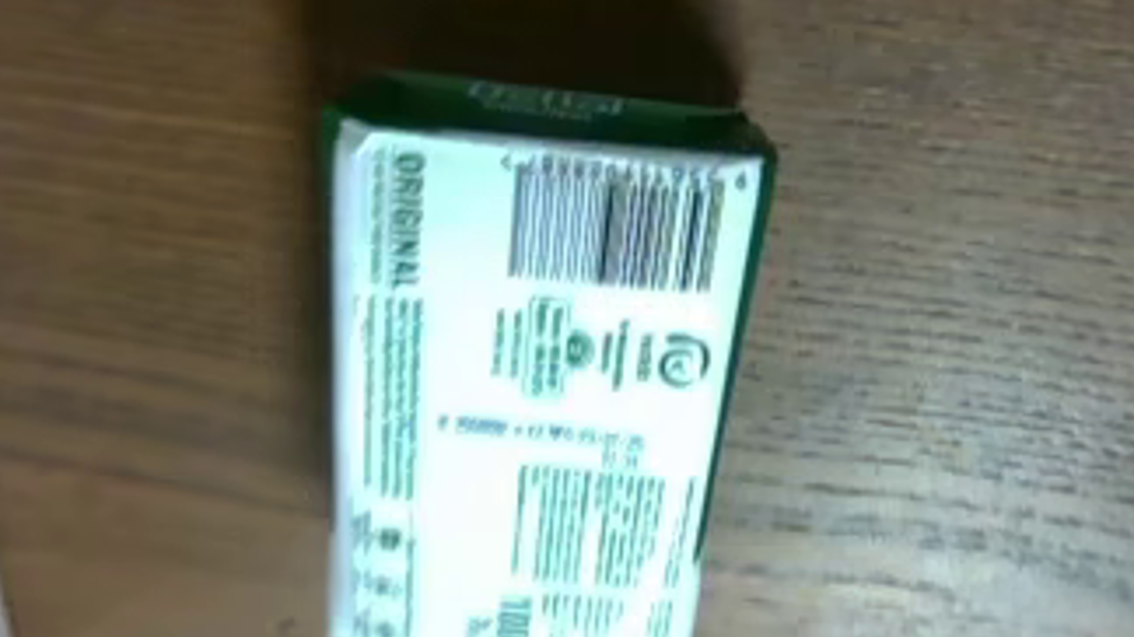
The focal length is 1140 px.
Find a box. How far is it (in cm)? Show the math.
Position in the image: (547, 211)
Endpoints: (332, 367), (727, 396)
Apparent span = √((727 - 332)² + (396 - 367)²) = 396 px
Actual span ≈ 5.2 cm
Depth = focal length × actual span / apparent span = 1140 × 5.2 / 396 = 15.0 cm
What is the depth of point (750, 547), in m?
0.193
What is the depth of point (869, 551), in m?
0.192
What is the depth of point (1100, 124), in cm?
15.8
